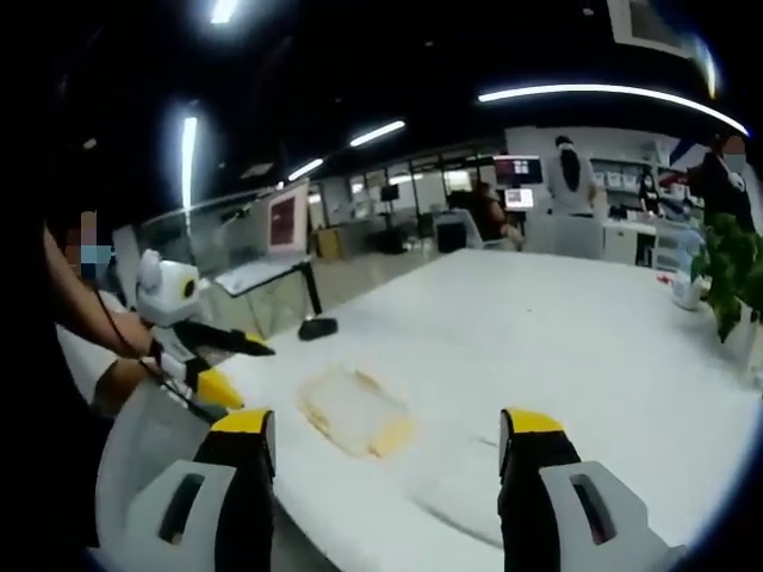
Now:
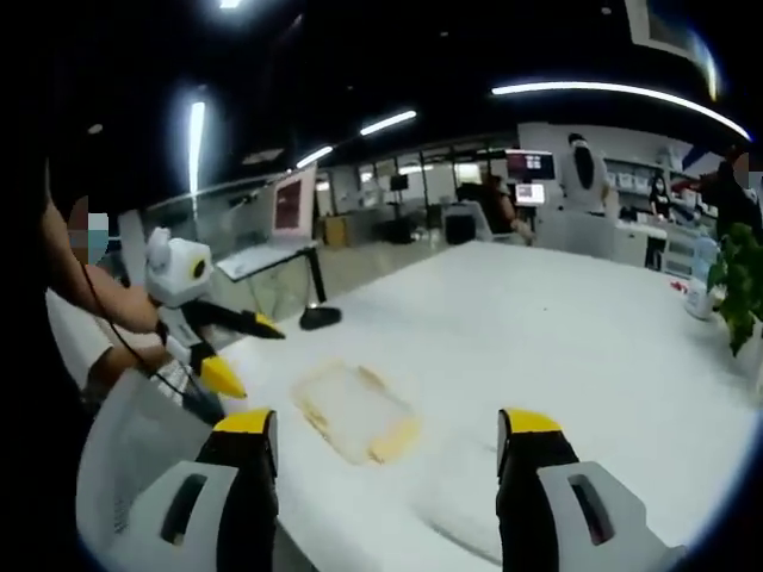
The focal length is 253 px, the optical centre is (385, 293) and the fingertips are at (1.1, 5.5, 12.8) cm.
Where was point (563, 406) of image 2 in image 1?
[554, 402]
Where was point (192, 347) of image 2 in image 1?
[187, 362]
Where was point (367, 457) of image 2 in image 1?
[367, 452]
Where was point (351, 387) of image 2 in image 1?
[348, 390]
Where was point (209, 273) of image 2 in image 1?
[200, 292]
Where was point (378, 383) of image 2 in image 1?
[374, 385]
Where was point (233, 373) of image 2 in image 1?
[230, 385]
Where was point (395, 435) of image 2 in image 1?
[392, 432]
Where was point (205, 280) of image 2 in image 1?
[195, 300]
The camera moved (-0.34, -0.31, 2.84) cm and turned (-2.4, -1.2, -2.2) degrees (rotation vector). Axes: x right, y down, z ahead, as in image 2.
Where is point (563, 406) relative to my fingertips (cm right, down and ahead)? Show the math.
Match in image 1: (554, 402)
Lens distortion: too large to triangulate
Depth by eye ≈ 24.5 cm
Right of the camera ≈ 23.2 cm
Down from the camera ≈ 14.8 cm
From the fingertips = (right, down, depth) - fingertips = (23.2, 14.8, 24.5) - (1.1, 5.5, 12.8) = (22.1, 9.3, 11.7) cm
If I closed now, would that point be between the fingertips? no
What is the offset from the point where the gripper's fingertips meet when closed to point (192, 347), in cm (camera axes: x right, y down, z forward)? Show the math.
Match in image 1: (187, 362)
Lens distortion: too large to triangulate
Depth by eye ≈ 18.7 cm
Right of the camera ≈ -18.6 cm
Down from the camera ≈ 5.2 cm
From the fingertips = (right, down, depth) - fingertips = (-18.6, 5.2, 18.7) - (1.1, 5.5, 12.8) = (-19.7, -0.3, 5.9) cm
If I closed now, would that point be between the fingertips? no
